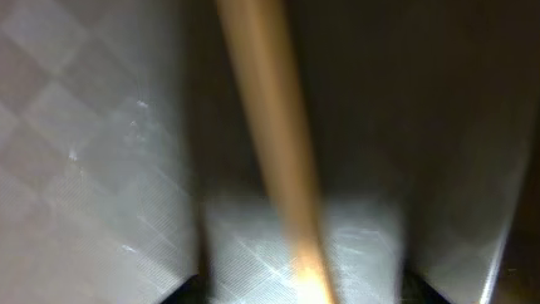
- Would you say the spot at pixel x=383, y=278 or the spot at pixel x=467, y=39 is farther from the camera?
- The spot at pixel x=383, y=278 is deeper.
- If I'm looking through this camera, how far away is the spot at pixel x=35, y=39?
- It's 8.0cm away.
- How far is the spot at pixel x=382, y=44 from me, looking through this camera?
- Depth: 7.4cm.
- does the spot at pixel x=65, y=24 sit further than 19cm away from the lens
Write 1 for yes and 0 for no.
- 0
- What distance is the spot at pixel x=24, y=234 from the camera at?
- Estimated at 9.7cm.
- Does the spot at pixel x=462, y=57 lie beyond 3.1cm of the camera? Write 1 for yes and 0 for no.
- 1
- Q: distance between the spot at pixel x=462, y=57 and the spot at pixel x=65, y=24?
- It comes to 7.4cm.
